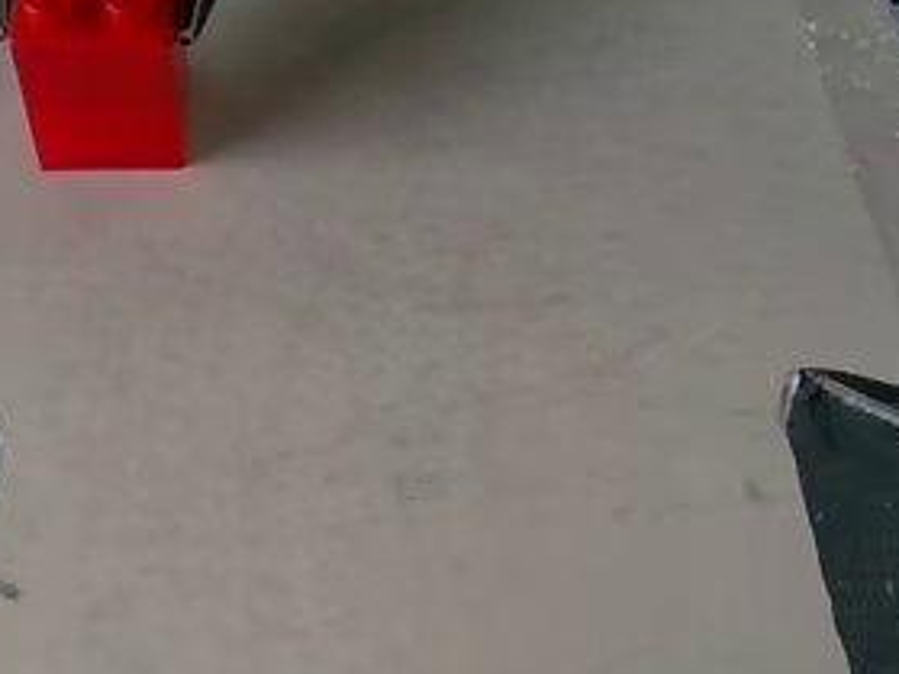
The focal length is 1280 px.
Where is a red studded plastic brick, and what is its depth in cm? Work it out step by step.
Position in the image: (95, 4)
Opposite edges: (14, 53), (175, 44)
Apparent size = √((175 − 14)² + (53 − 44)²) = 161 px
Real size ≈ 3.1 cm
Depth = focal length × real size / apparent size = 1280 × 3.1 / 161 = 24.6 cm
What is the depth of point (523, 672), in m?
0.184
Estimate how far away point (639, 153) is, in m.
0.260
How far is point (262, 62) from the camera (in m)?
0.285
